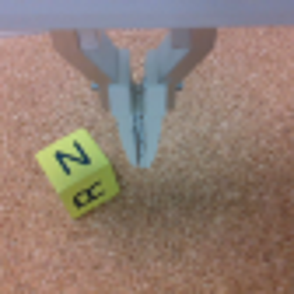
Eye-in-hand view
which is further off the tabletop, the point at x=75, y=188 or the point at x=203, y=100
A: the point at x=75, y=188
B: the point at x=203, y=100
A
